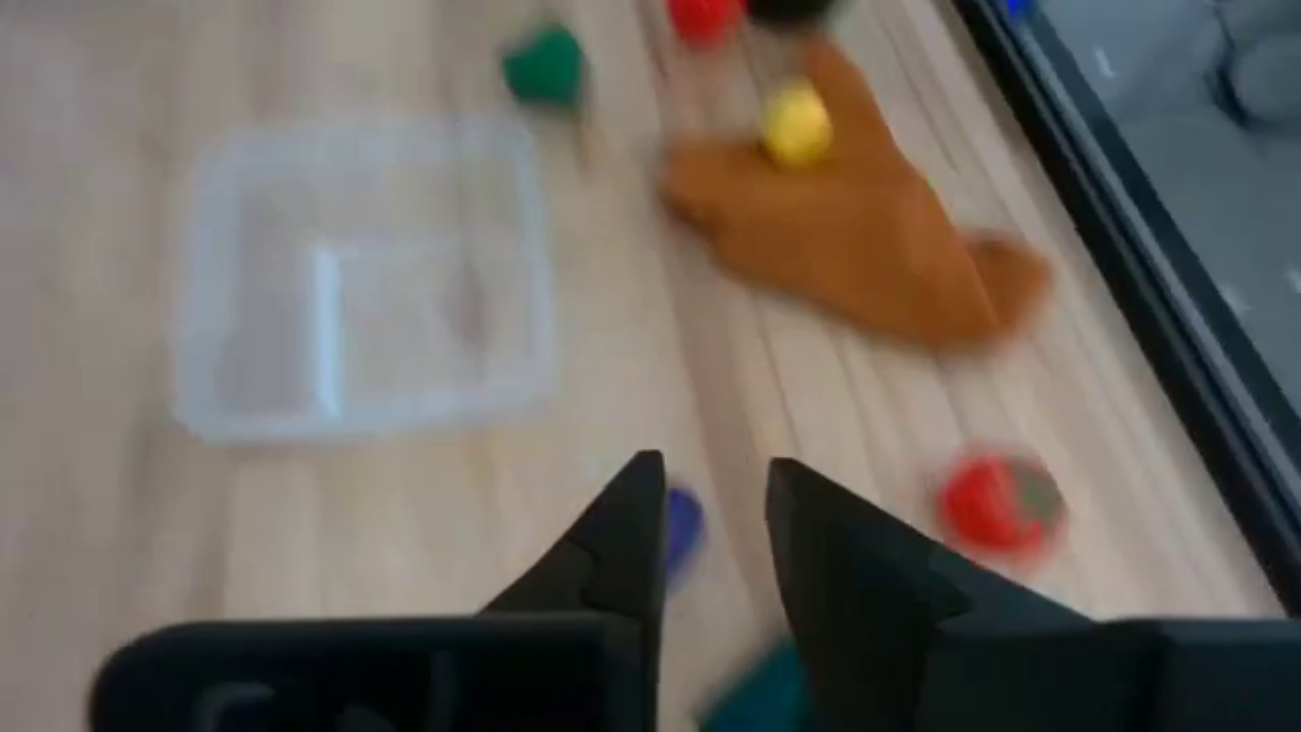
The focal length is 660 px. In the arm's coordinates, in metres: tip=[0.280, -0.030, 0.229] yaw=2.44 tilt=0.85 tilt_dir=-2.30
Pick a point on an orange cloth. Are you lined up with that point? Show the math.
Orange cloth: pixel (834, 230)
Where the gripper would land, going straight down: (653, 641)
Offset right in the image ≈ 0.102 m
Offset up in the image ≈ 0.214 m
Image right, in the arm's axes = (cos(yaw), sin(yaw)) = (cos(2.44), sin(2.44)) = (-0.764, 0.645)
Image up, in the arm's axes = (-sin(yaw), cos(yaw)) = (-0.645, -0.764)
Move = offset right * image right + offset up * image up = 0.102 * (-0.764, 0.645) + 0.214 * (-0.645, -0.764) = (-0.216, -0.098) m
New position = tip + move = (0.280, -0.030) + (-0.216, -0.098) = (0.064, -0.128) m
Distance to move = sqrt((-0.216)^2 + (-0.098)^2) = 0.237 m
Lined up (within 0.02 m)? 0.237 >= 0.02, so no
